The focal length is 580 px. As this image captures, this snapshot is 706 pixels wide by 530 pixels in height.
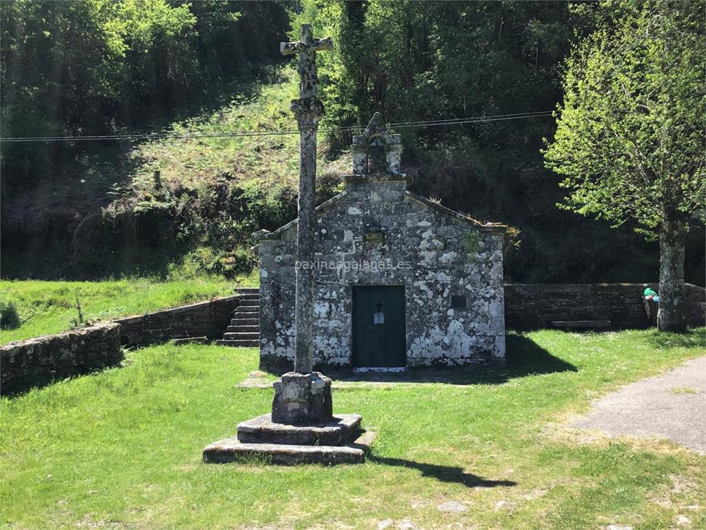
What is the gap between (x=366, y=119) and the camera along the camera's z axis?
97.7 feet

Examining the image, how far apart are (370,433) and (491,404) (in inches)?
114

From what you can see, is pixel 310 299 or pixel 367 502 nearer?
pixel 367 502

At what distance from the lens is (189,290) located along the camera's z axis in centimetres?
2056

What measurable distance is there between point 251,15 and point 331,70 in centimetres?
2477

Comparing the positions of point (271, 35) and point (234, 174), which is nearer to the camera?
point (234, 174)

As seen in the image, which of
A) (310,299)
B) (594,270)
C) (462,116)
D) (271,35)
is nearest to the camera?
(310,299)

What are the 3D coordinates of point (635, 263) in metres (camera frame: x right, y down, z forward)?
(11.33, -0.04, 23.41)

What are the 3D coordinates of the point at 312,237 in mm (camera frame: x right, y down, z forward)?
(-567, -383, 8195)

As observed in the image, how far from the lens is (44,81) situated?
3064 cm

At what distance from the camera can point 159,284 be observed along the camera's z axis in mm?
22984

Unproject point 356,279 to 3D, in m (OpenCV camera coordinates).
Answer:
(0.08, 0.35, 14.30)

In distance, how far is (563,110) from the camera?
742 inches

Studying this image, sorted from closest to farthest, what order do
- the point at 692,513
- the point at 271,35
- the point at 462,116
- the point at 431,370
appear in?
1. the point at 692,513
2. the point at 431,370
3. the point at 462,116
4. the point at 271,35

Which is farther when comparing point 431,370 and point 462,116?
point 462,116

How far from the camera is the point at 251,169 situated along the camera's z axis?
98.1 feet

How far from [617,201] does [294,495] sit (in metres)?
14.6

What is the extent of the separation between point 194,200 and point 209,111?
13.3 metres

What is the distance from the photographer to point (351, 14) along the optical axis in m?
29.7

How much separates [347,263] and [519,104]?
53.7ft

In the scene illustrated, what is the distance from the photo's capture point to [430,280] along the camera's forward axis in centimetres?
1410

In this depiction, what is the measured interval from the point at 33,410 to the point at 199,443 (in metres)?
3.43

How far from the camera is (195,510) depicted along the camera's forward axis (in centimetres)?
562
